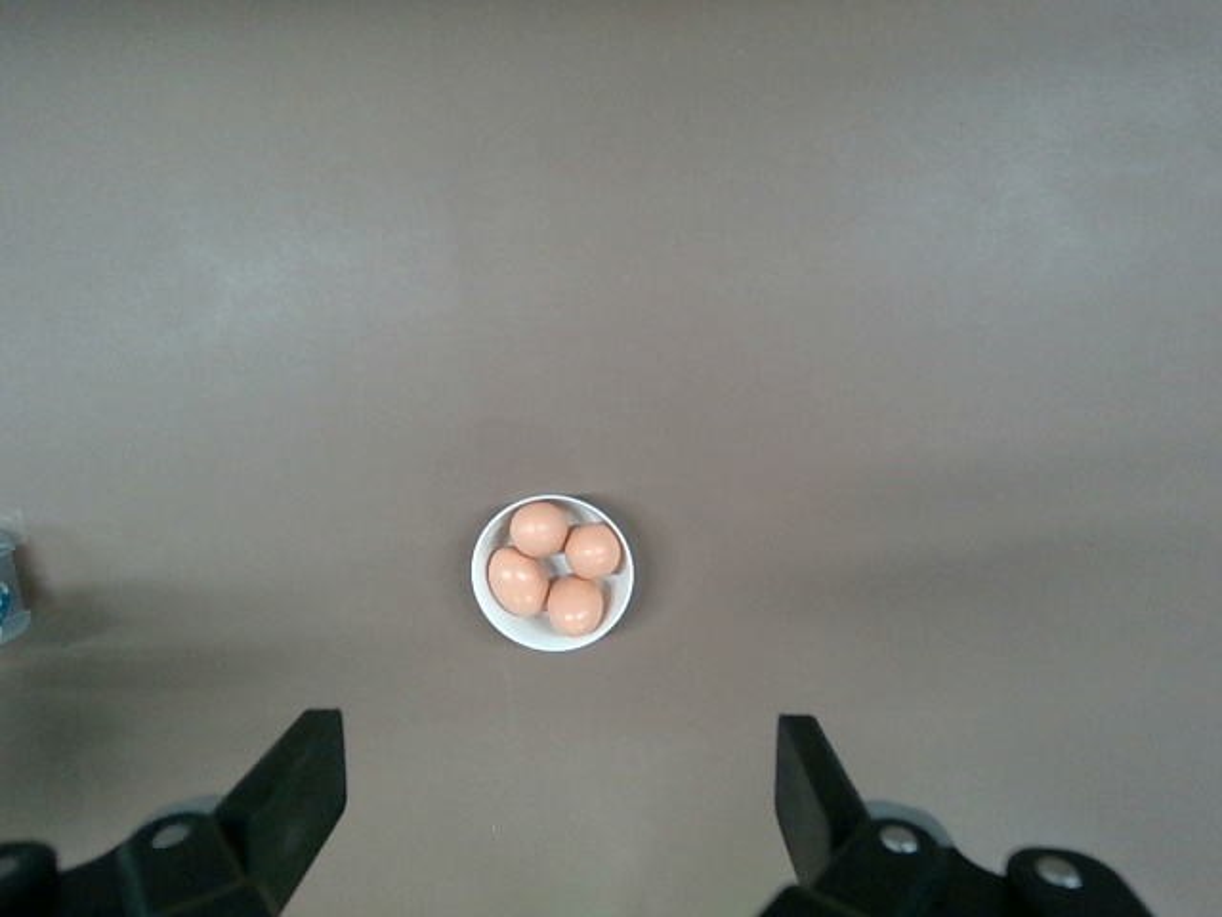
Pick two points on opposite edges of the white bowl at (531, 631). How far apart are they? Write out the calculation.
True size ≈ 12.0 cm
Edge pixels: (472, 573), (632, 573)
Size in the image = 632 - 472 = 160 px
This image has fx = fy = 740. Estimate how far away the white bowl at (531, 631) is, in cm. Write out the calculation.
Distance from the camera = focal length × true size / size in the image = 740 × 12.0 / 160 = 55.5 cm
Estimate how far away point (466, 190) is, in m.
0.541
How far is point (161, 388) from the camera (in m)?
0.570
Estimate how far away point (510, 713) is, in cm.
61.2
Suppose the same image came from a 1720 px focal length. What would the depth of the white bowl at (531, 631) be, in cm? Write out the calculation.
Distance from the camera = focal length × true size / size in the image = 1720 × 12.0 / 160 = 129.0 cm
